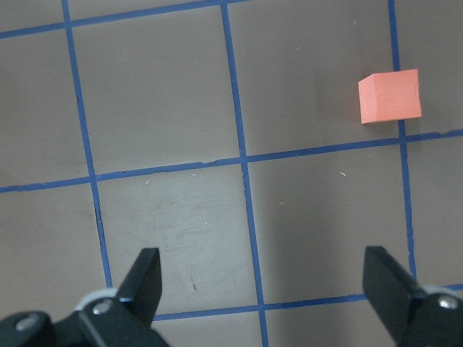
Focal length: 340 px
Operator: Range to the small orange matte foam cube located at (389, 94)?
Robot: 44.4 centimeters
Operator: Could you tell me whether the small orange matte foam cube located at (389, 94) would fit into a gap 20 centimeters wide? Yes or no?
Robot: Yes
